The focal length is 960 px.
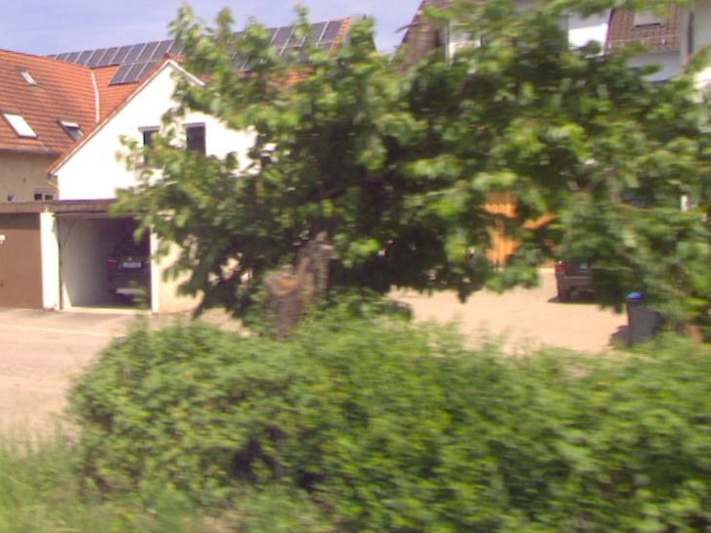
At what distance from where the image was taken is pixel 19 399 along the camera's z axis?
1094 cm

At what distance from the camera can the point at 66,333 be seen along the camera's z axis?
18.3 m

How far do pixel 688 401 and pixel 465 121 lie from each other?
2.69 metres

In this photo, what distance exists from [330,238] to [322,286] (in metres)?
0.51

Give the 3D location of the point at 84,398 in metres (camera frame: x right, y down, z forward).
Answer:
(-3.23, 1.56, 11.28)

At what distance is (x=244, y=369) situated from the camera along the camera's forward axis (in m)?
5.55

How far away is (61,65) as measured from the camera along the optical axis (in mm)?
44040

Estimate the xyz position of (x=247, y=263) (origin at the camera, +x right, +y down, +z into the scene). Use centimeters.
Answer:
(-86, -2, 768)

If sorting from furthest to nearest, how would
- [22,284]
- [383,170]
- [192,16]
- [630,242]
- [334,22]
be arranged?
[334,22], [22,284], [192,16], [383,170], [630,242]

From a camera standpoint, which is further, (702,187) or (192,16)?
(192,16)

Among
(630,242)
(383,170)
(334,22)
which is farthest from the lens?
(334,22)

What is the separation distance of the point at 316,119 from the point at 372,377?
1.98 meters

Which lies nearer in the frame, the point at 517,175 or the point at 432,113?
the point at 517,175

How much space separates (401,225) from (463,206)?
40.6 inches

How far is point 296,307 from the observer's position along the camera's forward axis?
20.7 ft

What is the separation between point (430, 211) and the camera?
263 inches

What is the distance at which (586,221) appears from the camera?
5977 millimetres

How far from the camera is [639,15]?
6.10 meters

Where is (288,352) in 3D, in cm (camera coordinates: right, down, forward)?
(-42, 51, 600)

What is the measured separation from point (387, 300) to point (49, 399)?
572 centimetres

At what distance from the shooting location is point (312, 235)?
6.96 meters

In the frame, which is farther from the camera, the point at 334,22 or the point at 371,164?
the point at 334,22

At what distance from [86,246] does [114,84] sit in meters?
24.1
